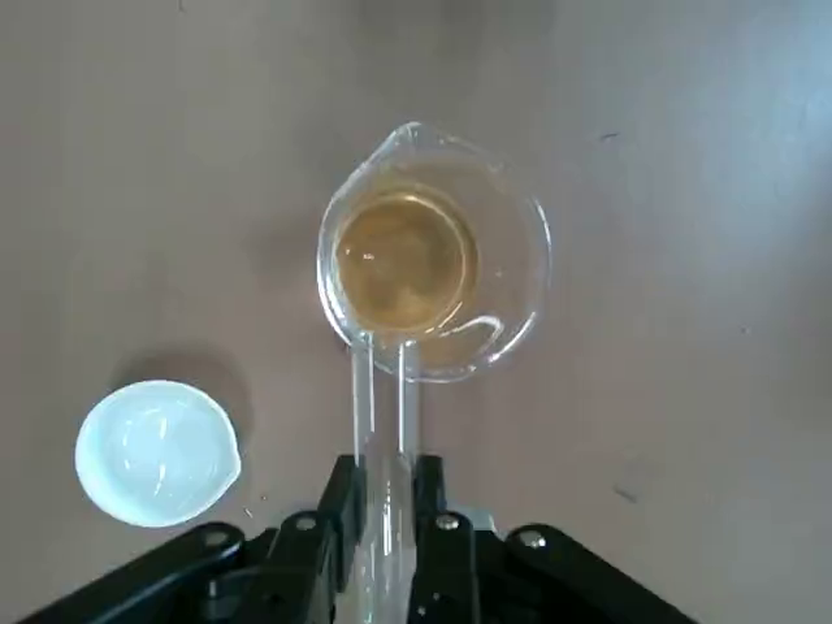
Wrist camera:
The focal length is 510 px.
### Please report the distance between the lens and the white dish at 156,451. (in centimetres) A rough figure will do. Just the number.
23

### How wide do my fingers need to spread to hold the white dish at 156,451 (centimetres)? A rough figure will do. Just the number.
7

